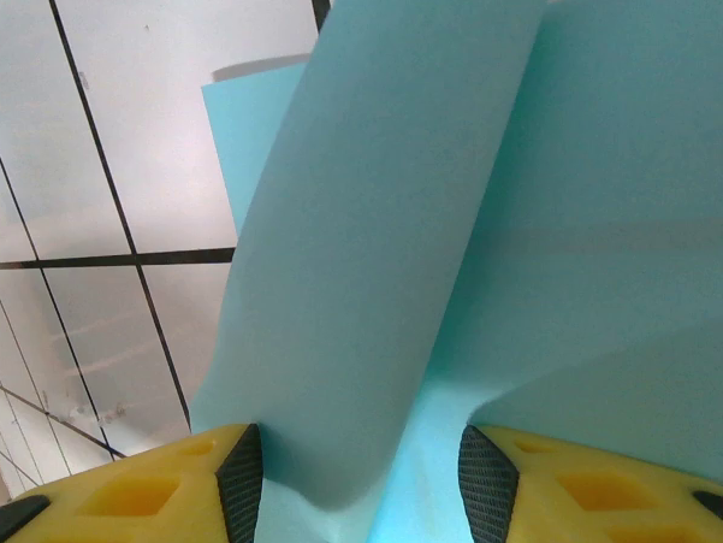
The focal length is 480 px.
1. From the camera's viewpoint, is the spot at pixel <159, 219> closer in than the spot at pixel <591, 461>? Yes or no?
No.
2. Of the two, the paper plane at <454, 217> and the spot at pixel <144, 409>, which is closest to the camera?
paper plane at <454, 217>
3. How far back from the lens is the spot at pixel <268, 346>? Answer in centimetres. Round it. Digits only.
10
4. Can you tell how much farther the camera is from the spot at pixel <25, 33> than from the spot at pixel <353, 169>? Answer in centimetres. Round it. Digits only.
7
